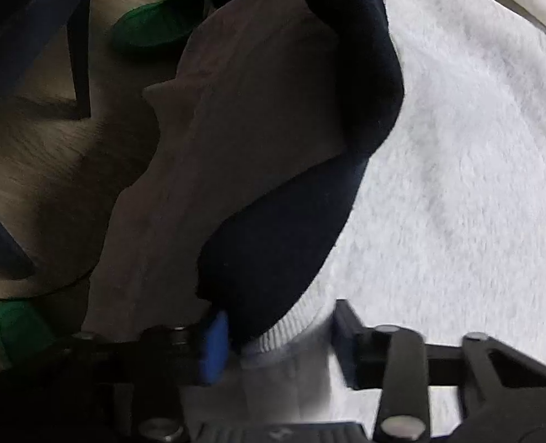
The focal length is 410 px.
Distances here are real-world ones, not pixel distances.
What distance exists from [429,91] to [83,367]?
0.228m

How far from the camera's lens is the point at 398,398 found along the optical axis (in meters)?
0.066

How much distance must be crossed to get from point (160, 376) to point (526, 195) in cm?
27.8

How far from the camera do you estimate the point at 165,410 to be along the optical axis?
0.204 feet

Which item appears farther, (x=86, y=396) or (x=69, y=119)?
(x=69, y=119)

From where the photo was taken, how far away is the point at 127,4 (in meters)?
0.769

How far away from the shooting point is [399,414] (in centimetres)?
6.1

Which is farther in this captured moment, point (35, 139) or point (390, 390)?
point (35, 139)

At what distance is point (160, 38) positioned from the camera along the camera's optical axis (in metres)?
0.702

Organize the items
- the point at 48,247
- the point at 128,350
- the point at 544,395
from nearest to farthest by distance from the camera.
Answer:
1. the point at 544,395
2. the point at 128,350
3. the point at 48,247

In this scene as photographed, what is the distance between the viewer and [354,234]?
190 millimetres

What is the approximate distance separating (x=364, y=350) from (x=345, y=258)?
9.0 cm

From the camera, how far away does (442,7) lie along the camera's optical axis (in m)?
0.254

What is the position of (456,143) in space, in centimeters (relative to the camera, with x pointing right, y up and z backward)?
(11.1, 4.7, -23.1)

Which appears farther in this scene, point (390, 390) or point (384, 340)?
point (384, 340)

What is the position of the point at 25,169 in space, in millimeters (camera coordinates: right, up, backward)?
(-392, 80, -570)

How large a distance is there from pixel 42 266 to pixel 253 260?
0.560 meters

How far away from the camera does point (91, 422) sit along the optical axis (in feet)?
0.183

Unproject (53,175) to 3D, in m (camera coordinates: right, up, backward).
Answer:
(-0.348, 0.071, -0.589)

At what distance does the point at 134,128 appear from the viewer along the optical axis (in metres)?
0.662

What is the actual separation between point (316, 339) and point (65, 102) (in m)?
0.642

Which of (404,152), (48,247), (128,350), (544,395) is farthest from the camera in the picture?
(48,247)

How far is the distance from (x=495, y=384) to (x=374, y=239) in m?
0.131
